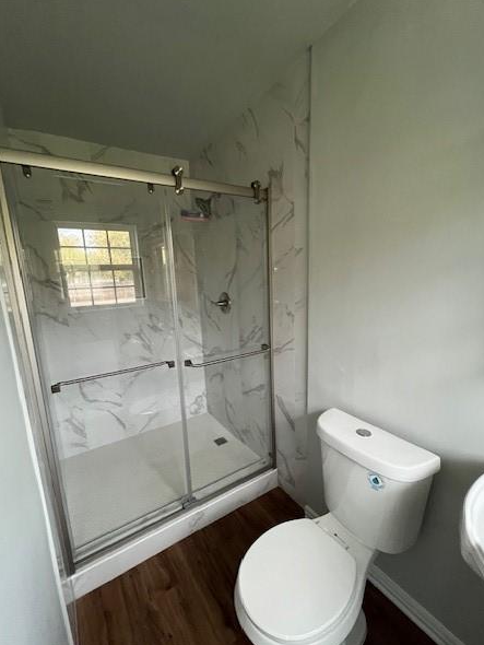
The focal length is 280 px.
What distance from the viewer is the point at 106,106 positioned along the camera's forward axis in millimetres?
1613

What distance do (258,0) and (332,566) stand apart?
206cm

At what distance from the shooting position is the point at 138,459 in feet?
7.11

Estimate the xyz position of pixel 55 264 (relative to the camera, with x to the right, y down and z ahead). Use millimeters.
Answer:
(-1330, -413, 2016)

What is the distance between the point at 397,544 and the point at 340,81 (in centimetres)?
181

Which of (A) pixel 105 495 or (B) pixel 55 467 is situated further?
(A) pixel 105 495

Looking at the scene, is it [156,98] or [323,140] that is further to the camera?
[156,98]

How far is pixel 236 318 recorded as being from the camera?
214 cm

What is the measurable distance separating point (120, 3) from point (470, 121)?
127cm

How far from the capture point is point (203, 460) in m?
2.08

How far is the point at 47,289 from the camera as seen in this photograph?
6.61ft

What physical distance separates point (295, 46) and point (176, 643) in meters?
2.57

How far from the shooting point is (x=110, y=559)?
1.36 meters

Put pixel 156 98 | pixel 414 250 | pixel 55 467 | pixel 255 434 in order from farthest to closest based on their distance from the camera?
pixel 255 434 > pixel 156 98 > pixel 55 467 > pixel 414 250

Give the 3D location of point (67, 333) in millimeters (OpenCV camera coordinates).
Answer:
(-1319, 90, 2126)

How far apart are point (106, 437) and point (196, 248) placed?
5.77ft

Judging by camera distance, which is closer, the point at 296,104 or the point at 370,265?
the point at 370,265

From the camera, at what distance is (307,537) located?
108 cm

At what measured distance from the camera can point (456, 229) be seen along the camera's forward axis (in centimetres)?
90

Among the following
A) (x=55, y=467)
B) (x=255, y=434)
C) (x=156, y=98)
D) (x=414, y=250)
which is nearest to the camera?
(x=414, y=250)

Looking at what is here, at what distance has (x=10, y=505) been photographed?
64cm

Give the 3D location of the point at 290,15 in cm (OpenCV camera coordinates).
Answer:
(19, -120, 113)

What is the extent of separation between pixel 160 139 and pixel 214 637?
9.07 ft
